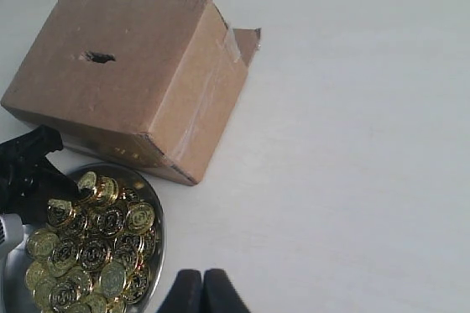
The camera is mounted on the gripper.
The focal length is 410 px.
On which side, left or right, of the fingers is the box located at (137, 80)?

left

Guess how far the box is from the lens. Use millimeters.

352 millimetres

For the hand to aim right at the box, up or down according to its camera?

up

